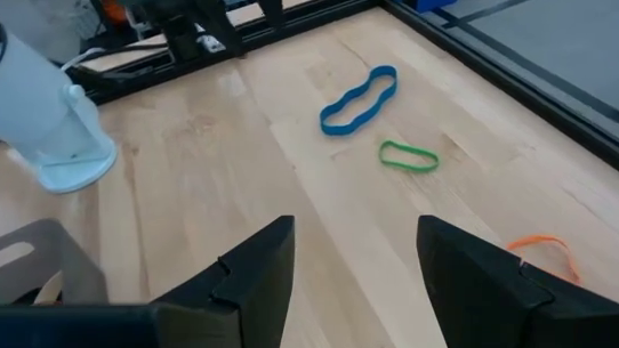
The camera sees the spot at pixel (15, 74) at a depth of 37 centimetres.
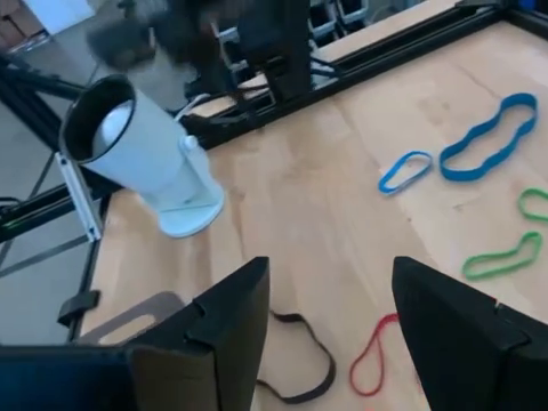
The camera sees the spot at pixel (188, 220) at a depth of 52 centimetres.
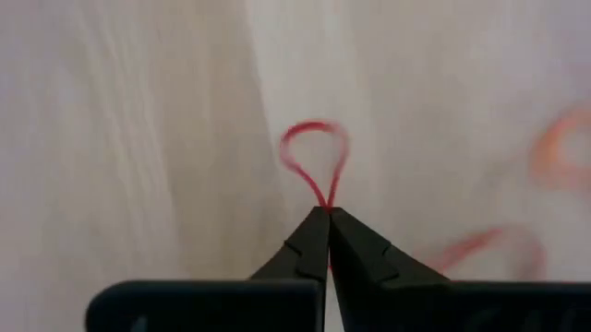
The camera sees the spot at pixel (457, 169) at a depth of 14 centimetres.
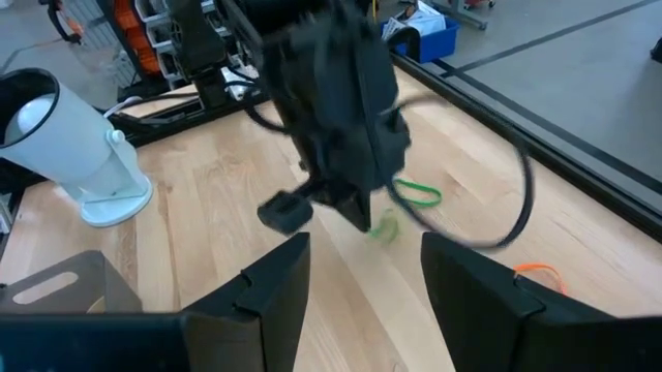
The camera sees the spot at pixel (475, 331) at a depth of 7 centimetres.
